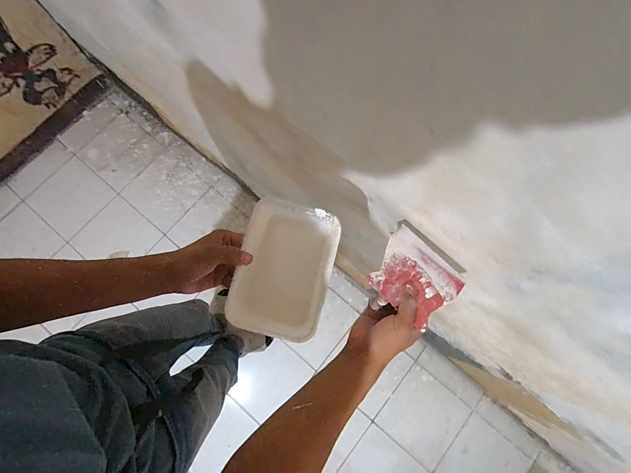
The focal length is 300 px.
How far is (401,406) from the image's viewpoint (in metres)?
1.22

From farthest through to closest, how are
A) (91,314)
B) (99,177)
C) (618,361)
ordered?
(99,177)
(91,314)
(618,361)

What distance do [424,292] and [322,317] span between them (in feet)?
3.03

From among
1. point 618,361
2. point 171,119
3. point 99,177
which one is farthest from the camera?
point 99,177

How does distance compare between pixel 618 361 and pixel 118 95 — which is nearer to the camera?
pixel 618 361

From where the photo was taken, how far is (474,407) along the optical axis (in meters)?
1.21

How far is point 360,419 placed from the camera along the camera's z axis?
1218mm

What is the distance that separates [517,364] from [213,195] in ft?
4.08

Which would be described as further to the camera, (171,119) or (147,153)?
(147,153)

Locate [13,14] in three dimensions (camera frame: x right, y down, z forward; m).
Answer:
(-1.007, -0.740, 1.001)

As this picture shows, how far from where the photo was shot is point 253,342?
1.19 m

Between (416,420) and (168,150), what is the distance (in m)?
1.58

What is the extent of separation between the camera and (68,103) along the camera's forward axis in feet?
4.35

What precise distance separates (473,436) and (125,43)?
1.75 meters

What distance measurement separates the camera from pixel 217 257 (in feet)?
1.25

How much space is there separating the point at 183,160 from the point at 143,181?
198 mm

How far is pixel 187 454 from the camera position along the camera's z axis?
0.50m

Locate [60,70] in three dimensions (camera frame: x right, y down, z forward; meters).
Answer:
(-1.036, -0.673, 1.220)

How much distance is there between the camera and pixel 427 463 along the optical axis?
117.8 centimetres

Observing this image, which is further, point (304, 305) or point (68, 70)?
point (68, 70)

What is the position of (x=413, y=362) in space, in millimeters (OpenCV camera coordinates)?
(408, 523, 1251)

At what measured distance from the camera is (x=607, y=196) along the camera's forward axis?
0.22 m

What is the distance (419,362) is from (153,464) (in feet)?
3.56
